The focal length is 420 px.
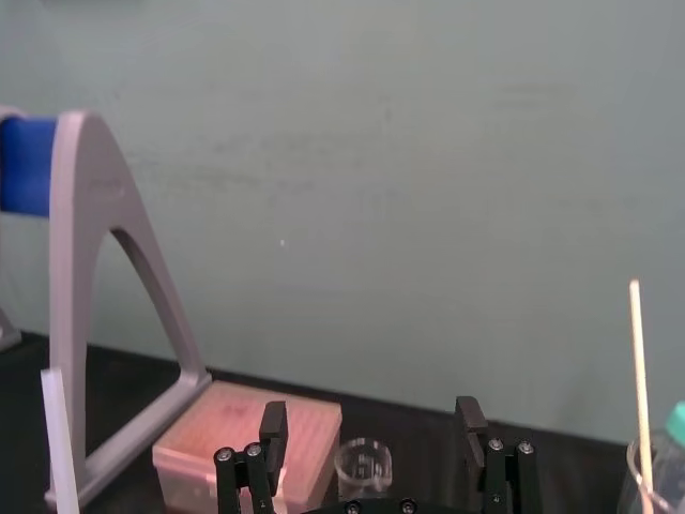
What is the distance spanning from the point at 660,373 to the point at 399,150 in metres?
0.499

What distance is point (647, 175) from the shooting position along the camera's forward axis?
533 mm

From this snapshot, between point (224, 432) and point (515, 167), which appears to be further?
point (515, 167)

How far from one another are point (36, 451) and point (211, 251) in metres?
0.429

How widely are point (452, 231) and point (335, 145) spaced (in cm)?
21.4

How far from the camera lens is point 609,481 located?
32.7cm

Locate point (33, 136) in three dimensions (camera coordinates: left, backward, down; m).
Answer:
(0.217, -0.289, -0.088)

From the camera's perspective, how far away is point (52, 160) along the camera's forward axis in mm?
273

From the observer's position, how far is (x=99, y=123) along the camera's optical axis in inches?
11.18

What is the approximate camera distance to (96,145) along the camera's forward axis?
0.284m

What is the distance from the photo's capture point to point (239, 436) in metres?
0.306

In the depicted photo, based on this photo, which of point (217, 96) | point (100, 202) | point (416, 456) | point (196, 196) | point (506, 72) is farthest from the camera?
point (196, 196)

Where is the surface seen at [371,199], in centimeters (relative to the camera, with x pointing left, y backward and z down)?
(-3.8, -63.5, -9.6)

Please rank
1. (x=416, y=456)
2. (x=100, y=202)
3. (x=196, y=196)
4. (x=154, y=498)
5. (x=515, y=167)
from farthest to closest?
(x=196, y=196), (x=515, y=167), (x=416, y=456), (x=154, y=498), (x=100, y=202)

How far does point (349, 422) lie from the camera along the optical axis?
0.389 metres

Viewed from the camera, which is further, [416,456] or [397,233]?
[397,233]

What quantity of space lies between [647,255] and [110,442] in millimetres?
658

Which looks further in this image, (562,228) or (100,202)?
(562,228)

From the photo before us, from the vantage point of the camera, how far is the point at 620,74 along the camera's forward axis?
50.5 cm

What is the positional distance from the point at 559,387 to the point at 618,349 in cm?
10.3

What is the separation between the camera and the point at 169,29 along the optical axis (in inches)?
24.67

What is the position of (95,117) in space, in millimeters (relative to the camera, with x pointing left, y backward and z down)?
(169, -281, -99)

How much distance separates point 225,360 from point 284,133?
45.2 centimetres
